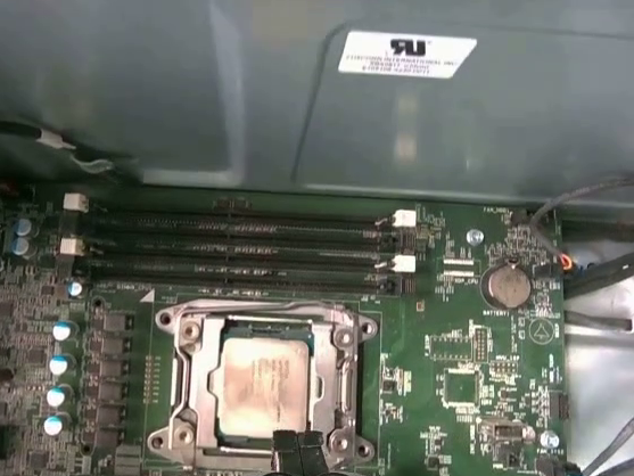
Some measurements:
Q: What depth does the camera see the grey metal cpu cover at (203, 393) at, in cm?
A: 20.0
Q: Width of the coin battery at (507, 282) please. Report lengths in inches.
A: 0.9
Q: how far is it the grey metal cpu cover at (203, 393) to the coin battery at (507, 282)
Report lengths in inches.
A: 5.9
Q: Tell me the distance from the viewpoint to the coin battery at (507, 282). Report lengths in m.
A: 0.211
